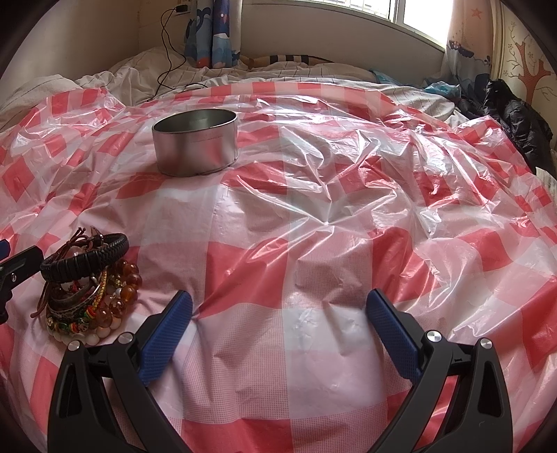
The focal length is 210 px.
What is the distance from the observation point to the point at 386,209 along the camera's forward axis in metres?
0.151

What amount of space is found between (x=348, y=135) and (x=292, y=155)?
9.7 centimetres

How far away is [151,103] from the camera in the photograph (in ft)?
1.478

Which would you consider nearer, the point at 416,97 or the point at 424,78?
the point at 416,97

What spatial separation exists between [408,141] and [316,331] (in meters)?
0.307

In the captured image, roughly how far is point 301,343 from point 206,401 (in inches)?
1.91

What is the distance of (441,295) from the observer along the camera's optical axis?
0.334 ft

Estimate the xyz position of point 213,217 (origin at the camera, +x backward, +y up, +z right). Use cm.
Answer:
(-15.4, 1.2, -4.9)

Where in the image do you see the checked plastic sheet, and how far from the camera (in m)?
(313, 244), 0.130 m

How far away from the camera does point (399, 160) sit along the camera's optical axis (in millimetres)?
215

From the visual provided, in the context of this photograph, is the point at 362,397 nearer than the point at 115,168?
Yes

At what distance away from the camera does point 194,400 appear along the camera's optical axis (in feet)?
0.205

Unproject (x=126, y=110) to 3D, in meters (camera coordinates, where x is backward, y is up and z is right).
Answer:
(-0.411, 0.346, -0.433)

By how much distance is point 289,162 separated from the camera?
0.210 metres

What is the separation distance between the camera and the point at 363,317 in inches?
3.78

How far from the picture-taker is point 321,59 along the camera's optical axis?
2.560ft

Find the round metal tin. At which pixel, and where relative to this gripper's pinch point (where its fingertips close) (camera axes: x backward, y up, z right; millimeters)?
(196,143), offset (-47, 121, -79)

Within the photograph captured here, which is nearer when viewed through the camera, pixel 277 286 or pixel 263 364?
pixel 263 364

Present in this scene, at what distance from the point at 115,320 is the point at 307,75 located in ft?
2.914
